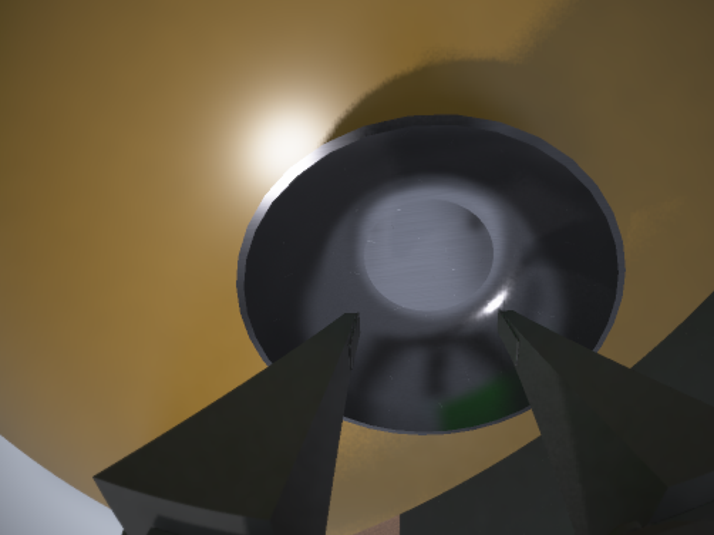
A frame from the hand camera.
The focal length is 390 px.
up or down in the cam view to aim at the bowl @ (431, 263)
up
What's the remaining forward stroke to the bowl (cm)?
3.8
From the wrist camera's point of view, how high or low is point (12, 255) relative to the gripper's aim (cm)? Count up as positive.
1.4
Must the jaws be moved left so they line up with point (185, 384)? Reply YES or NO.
YES
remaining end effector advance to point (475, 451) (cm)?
8.9
